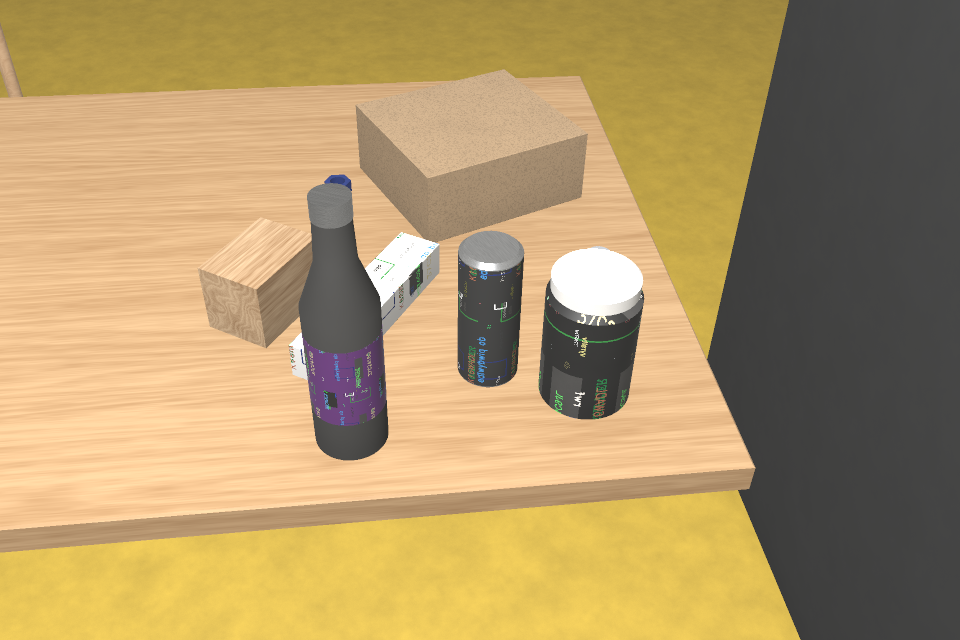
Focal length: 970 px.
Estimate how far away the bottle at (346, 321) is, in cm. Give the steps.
True size: about 5.7 cm
Opposite edges: (301, 324), (381, 319)
Size in pixels = sqrt((381 - 301)^2 + (324 - 319)^2) = 80 px
Distance from the camera = focal length * true size / size in pixels = 970 * 5.7 / 80 = 69.1 cm
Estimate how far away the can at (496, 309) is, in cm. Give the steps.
True size: about 5.1 cm
Opposite edges: (458, 309), (520, 309)
Size in pixels = 520 - 458 = 62 px
Distance from the camera = focal length * true size / size in pixels = 970 * 5.1 / 62 = 79.8 cm
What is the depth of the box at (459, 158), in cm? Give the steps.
True size: about 23.9 cm
Opposite edges: (371, 179), (582, 129)
Size in pixels = sqrt((582 - 371)^2 + (179 - 129)^2) = 217 px
Distance from the camera = focal length * true size / size in pixels = 970 * 23.9 / 217 = 106.8 cm
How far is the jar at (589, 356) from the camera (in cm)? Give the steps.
True size: about 14.2 cm
Opposite edges: (584, 419), (598, 249)
Size in pixels = sqrt((598 - 584)^2 + (419 - 249)^2) = 171 px
Distance from the camera = focal length * true size / size in pixels = 970 * 14.2 / 171 = 80.5 cm
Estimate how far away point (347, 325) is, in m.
0.687
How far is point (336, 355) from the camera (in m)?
0.702
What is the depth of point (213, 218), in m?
1.034
